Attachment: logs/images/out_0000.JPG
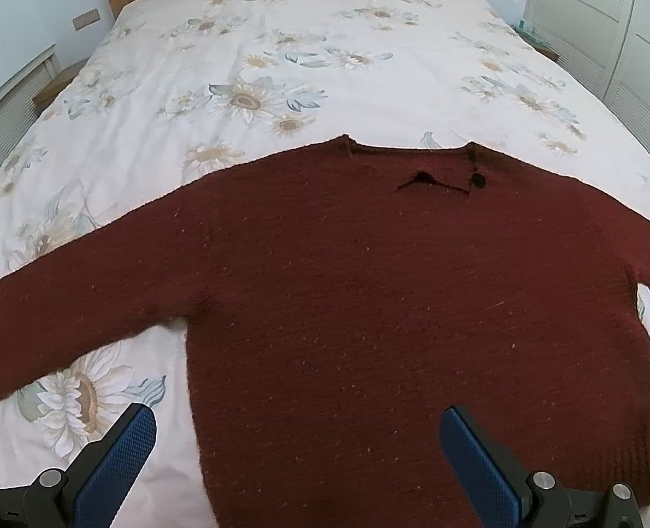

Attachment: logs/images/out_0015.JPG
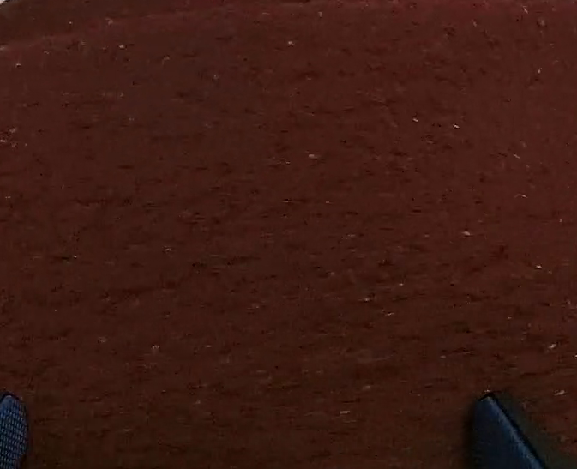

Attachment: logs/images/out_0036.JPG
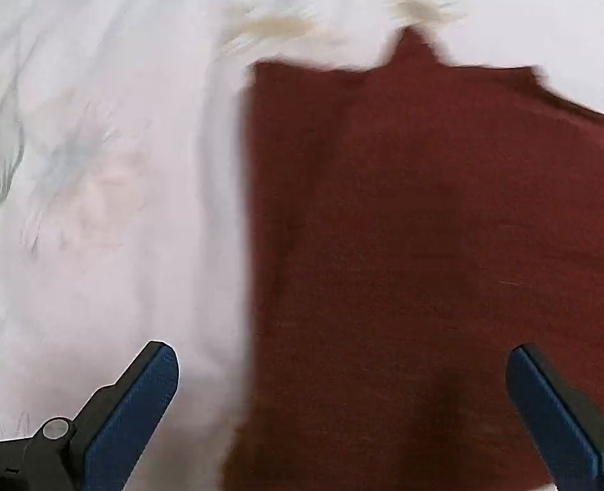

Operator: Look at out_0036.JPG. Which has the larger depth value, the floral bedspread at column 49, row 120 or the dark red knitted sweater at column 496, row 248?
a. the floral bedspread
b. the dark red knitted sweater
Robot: a
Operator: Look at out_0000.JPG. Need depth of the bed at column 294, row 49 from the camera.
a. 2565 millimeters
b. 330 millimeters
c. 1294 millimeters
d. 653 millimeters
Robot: d
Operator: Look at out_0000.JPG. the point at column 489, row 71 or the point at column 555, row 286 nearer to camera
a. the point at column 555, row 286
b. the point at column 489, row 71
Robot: a
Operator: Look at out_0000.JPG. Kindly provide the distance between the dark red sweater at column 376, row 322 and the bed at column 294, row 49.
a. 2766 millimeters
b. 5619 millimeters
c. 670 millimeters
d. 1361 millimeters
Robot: c
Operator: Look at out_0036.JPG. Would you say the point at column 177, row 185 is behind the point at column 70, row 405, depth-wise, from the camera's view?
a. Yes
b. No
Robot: a
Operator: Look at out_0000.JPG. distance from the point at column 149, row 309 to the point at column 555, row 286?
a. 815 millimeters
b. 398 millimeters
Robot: b
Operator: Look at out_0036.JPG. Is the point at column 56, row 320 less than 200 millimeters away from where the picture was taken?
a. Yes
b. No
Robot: a
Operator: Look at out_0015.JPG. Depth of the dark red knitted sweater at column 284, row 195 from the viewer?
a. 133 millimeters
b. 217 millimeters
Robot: a
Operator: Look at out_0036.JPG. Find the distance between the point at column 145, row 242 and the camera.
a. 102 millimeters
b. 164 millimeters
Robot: b
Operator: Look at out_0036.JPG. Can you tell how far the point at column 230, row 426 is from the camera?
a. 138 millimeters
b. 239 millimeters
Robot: a
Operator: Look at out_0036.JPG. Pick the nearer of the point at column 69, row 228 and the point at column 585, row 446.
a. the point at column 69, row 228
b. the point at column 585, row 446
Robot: b
